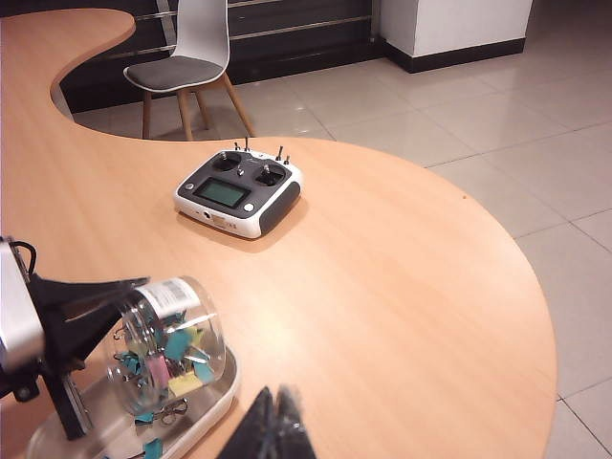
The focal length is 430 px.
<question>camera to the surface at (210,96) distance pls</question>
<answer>3.04 m</answer>
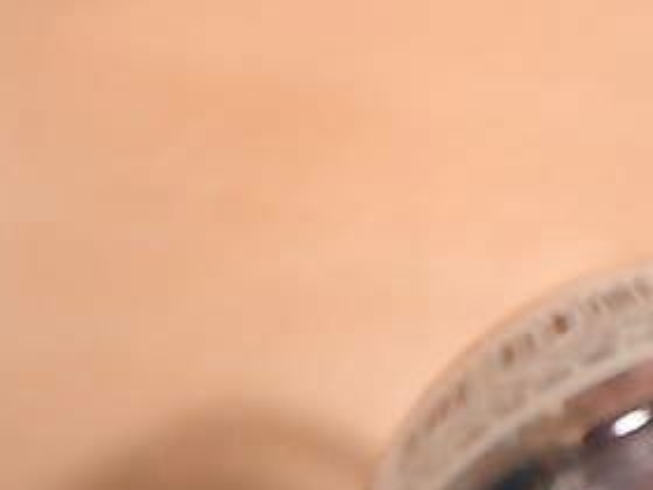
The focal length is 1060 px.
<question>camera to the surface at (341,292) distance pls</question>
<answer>0.27 m</answer>
